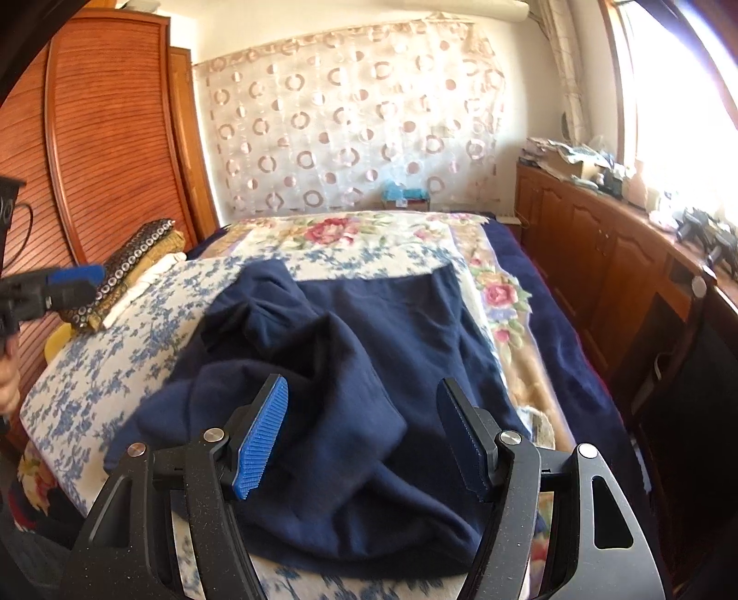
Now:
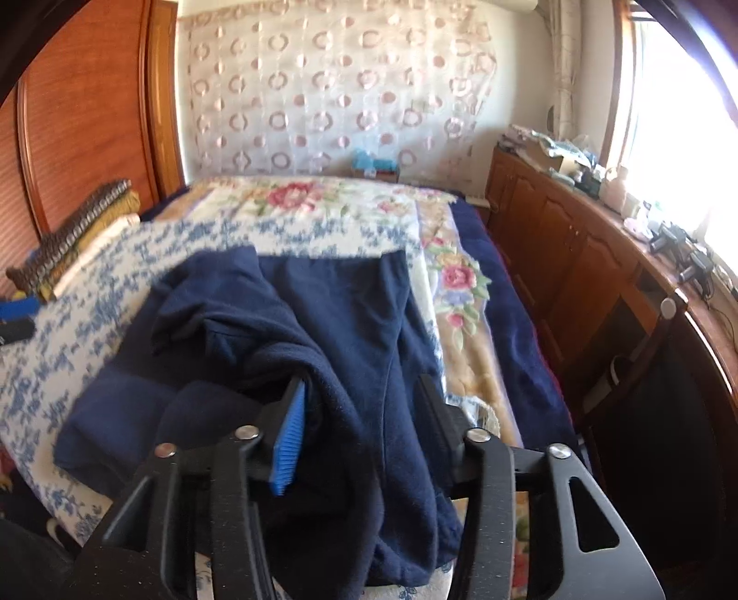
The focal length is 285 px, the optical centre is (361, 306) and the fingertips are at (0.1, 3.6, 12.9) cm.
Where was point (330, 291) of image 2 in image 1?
[388, 305]
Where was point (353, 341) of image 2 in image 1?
[417, 345]
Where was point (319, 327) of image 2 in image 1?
[385, 335]
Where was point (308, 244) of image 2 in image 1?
[359, 269]
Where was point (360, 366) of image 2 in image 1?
[427, 365]
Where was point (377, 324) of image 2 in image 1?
[437, 329]
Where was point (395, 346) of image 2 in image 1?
[457, 348]
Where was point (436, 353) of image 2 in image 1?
[492, 353]
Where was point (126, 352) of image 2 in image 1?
[185, 374]
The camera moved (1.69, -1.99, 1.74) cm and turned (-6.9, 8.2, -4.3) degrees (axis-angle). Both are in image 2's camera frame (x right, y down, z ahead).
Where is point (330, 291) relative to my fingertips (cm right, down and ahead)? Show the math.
Match in image 1: (388, 305)
Lens distortion: small
Without the rotation = (388, 305) rotated by (6.9, -8.2, 4.3) degrees = (348, 271)
Shift in y = 271 - 291 = -20 px
Pixels from centre = 271 - 306 = -35 px
Depth = (focal length * move down - pixels from centre * move ahead) / shift = (285 * (-1.99) - (-35) * 1.74) / (-20) = (-567.15 - (-60.9)) / (-20) = -506.25 / (-20) = 25.3 cm
Right of the camera = (x - centre x) * depth / focal length = (330 - 361) * 25.3 / 285 = -2.8 cm
Down from the camera = (y - centre y) * depth / focal length = (291 - 306) * 25.3 / 285 = -1.3 cm
Offset = (right, down, depth) - fingertips = (-2.8, -1.3, 25.3) - (0.1, 3.6, 12.9) = (-2.9, -4.9, 12.4) cm
Would closing now pinch that exact spot? no
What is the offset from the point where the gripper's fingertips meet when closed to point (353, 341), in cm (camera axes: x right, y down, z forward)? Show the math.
Match in image 1: (417, 345)
Lens distortion: small
Without the rotation = (417, 345) rotated by (6.9, -8.2, 4.3) degrees = (373, 313)
Shift in y = 313 - 341 = -28 px
Pixels from centre = 313 - 306 = 7 px
Depth = (focal length * move down - pixels from centre * move ahead) / shift = (285 * (-1.99) - 7 * 1.74) / (-28) = (-567.15 - 12.18) / (-28) = -579.33 / (-28) = 20.7 cm
Right of the camera = (x - centre x) * depth / focal length = (353 - 361) * 20.7 / 285 = -0.6 cm
Down from the camera = (y - centre y) * depth / focal length = (341 - 306) * 20.7 / 285 = 2.5 cm
Offset = (right, down, depth) - fingertips = (-0.6, 2.5, 20.7) - (0.1, 3.6, 12.9) = (-0.7, -1.1, 7.8) cm
Would closing now pinch that exact spot? no
